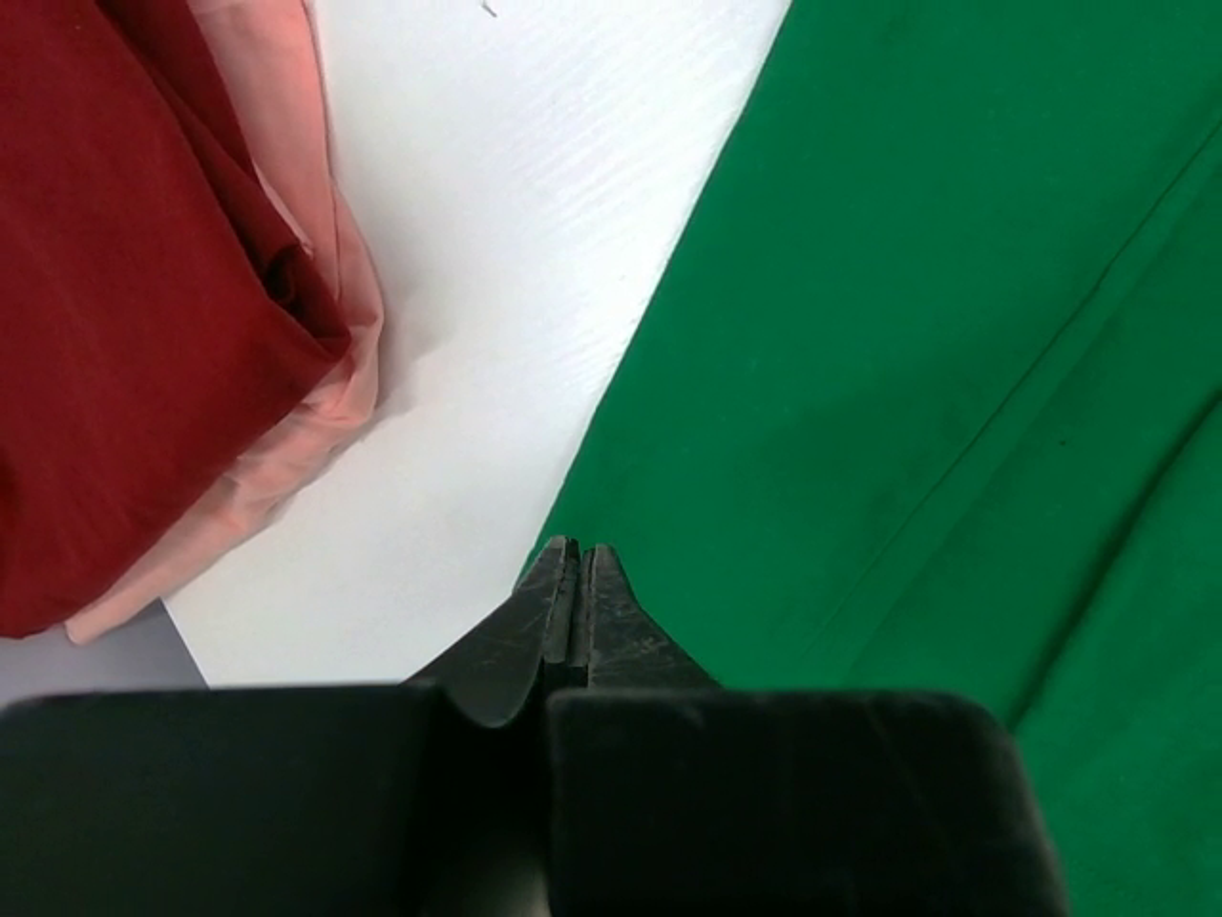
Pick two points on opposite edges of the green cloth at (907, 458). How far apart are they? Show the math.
True size ≈ 17.2 cm
Edges: (577, 458), (1173, 458)
Apparent size = 1173 - 577 = 596 px
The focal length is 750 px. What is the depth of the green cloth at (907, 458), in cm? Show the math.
Distance = focal length × true size / apparent size = 750 × 17.2 / 596 = 21.6 cm
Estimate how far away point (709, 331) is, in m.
0.233
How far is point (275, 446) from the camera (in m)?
0.270
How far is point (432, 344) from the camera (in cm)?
27.1
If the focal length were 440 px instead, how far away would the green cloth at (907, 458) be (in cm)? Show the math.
Distance = focal length × true size / apparent size = 440 × 17.2 / 596 = 12.7 cm
